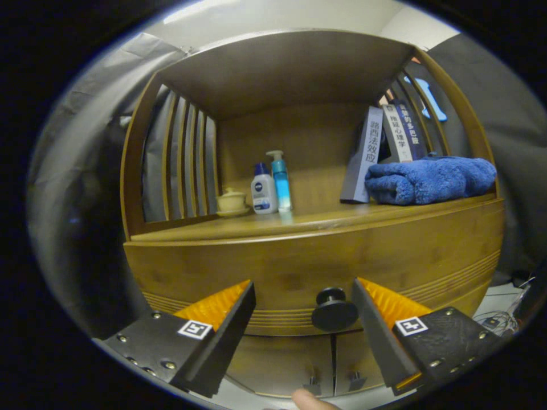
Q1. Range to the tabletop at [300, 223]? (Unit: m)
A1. Approx. 0.165 m

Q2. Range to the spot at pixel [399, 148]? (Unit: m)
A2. Approx. 0.310 m

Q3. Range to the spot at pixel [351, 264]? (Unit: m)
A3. Approx. 0.146 m

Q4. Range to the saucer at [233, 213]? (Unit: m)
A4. Approx. 0.452 m

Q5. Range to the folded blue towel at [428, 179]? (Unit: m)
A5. Approx. 0.141 m

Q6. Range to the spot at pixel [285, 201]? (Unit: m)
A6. Approx. 0.464 m

